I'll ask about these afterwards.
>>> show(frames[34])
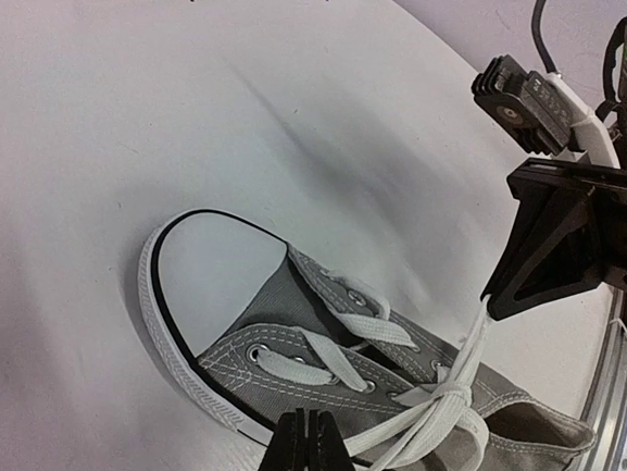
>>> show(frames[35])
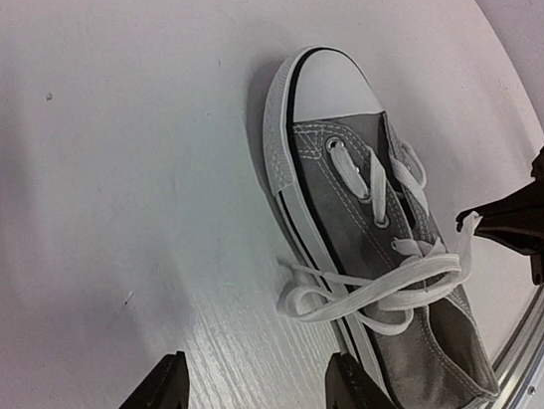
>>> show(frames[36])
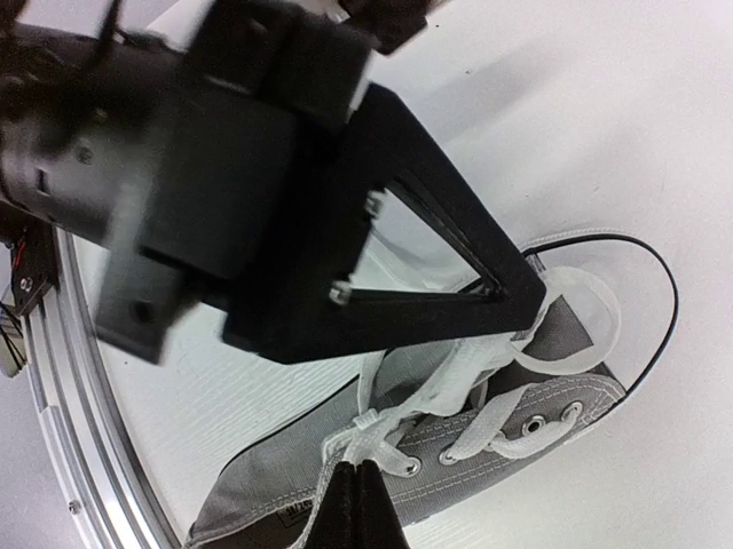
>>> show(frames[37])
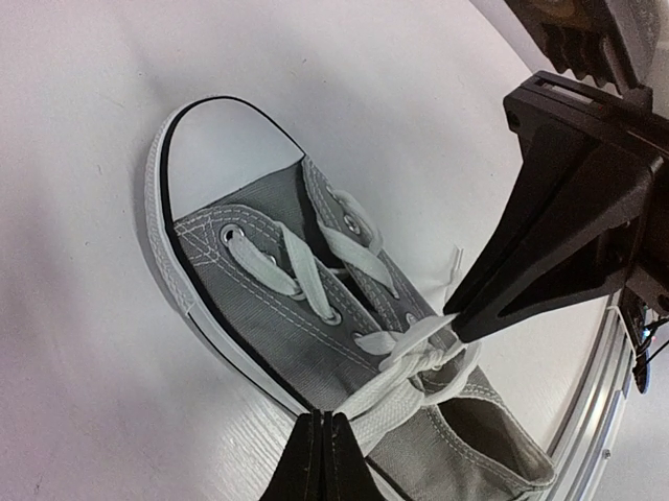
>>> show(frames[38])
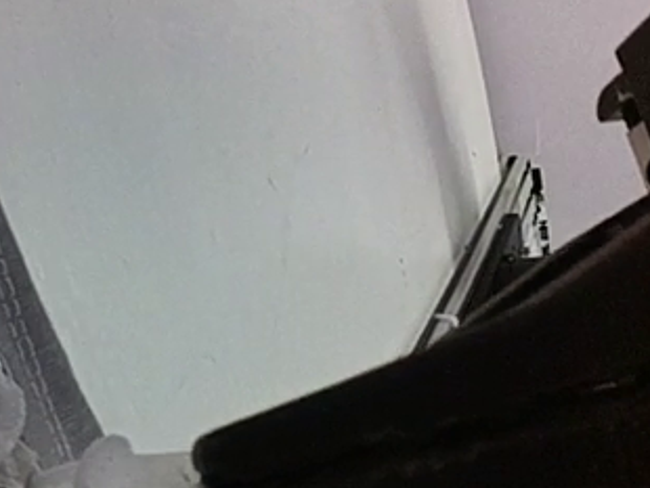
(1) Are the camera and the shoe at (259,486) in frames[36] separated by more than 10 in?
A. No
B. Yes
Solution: A
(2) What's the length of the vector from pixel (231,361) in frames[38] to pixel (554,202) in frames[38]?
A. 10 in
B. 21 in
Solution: B
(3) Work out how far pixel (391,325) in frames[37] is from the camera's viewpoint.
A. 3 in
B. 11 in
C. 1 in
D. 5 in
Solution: D
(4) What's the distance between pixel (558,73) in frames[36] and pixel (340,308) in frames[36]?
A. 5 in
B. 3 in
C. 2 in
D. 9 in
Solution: D
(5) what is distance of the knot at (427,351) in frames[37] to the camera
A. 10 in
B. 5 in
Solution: B
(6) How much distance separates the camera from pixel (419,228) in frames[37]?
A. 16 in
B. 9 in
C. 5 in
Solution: B
